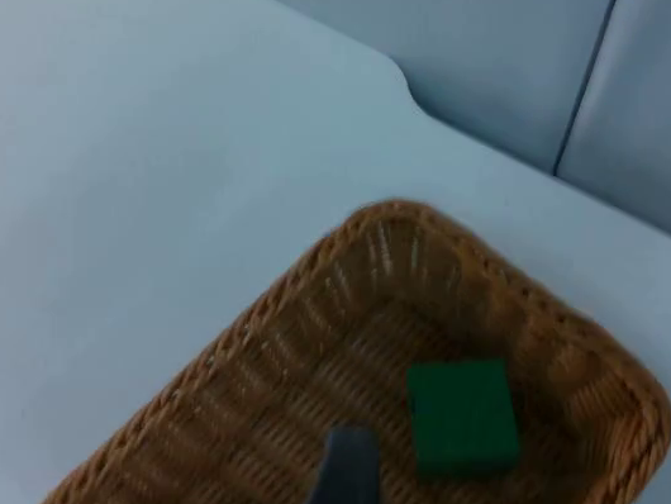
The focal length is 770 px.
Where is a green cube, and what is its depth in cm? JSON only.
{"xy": [464, 418], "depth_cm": 36.5}
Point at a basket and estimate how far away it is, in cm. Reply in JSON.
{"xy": [401, 288], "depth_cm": 44.2}
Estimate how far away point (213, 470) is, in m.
0.419
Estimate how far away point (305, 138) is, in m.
0.519
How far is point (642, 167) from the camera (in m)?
0.470
